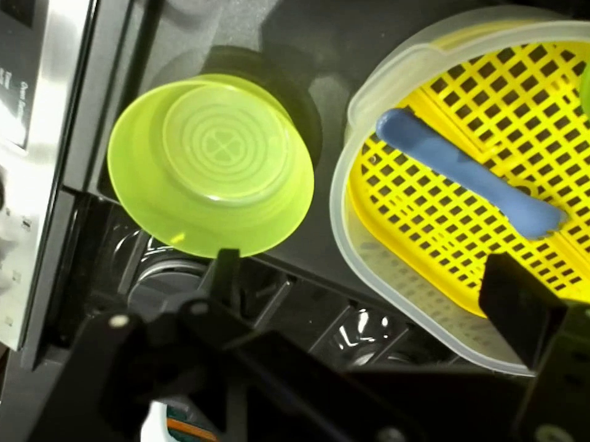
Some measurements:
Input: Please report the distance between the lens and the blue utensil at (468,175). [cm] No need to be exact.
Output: about 24 centimeters
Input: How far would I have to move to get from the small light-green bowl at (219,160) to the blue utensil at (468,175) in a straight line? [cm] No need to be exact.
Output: about 16 centimeters
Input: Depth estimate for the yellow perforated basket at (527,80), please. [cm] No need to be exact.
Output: about 24 centimeters
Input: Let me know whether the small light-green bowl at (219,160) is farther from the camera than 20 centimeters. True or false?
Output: true
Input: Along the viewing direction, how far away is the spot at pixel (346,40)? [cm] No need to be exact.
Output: about 25 centimeters
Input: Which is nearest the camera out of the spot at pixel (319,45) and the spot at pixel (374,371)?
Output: the spot at pixel (374,371)
